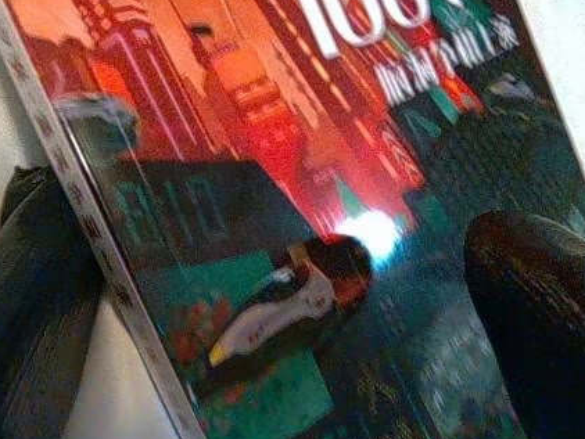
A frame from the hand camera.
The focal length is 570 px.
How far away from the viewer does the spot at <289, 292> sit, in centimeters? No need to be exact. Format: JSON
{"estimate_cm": 10}
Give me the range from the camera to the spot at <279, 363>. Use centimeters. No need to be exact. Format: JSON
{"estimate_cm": 10}
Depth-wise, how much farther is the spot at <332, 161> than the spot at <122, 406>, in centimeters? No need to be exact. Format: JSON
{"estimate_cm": 2}
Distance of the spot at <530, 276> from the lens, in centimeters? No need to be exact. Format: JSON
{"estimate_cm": 8}
